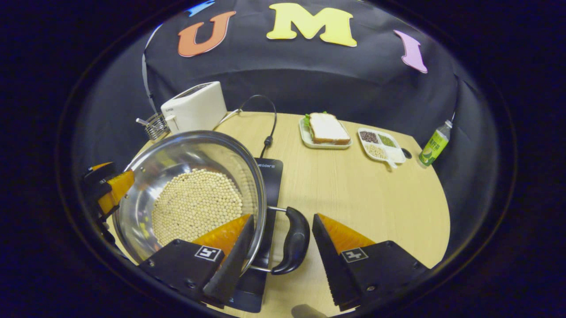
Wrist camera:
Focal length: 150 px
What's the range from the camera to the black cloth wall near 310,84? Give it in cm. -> 51
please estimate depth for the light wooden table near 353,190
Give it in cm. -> 29
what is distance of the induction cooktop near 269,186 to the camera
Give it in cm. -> 24
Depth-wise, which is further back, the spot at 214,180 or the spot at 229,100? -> spot at 229,100
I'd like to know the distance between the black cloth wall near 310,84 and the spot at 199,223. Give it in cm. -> 63
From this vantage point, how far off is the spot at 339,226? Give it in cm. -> 11
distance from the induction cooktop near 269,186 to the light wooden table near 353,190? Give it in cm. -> 19
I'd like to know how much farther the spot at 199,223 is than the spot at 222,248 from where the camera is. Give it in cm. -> 9
